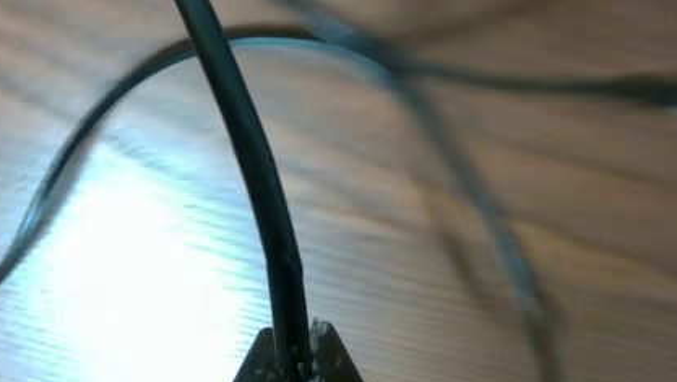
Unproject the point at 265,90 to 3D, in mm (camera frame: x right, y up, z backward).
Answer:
(-26, 36, -186)

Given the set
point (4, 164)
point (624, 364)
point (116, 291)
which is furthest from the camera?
point (624, 364)

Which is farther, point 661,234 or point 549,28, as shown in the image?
point 661,234

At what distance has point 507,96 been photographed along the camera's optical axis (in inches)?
7.65

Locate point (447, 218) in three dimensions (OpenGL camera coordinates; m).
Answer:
(0.041, -0.011, -0.208)

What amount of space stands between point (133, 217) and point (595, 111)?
175 mm

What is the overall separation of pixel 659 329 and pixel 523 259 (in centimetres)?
6.9

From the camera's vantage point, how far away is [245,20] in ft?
0.581

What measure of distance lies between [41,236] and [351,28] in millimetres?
143

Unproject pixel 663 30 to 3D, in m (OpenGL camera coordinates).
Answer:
(0.111, 0.055, -0.191)

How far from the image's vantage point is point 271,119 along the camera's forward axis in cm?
18.9

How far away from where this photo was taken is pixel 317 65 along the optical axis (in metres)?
0.185

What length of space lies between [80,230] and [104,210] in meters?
0.014

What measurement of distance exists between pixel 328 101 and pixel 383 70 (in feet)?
0.072

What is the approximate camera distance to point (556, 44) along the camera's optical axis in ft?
0.622

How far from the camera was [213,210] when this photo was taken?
0.653 ft

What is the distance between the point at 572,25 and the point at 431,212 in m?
0.081

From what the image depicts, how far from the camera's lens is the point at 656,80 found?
197 millimetres

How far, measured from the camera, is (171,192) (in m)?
0.195

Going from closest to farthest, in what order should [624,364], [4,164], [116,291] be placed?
[4,164] < [116,291] < [624,364]

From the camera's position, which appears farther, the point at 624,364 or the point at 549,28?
the point at 624,364

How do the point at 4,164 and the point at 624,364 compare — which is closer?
the point at 4,164

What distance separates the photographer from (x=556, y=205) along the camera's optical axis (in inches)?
8.28
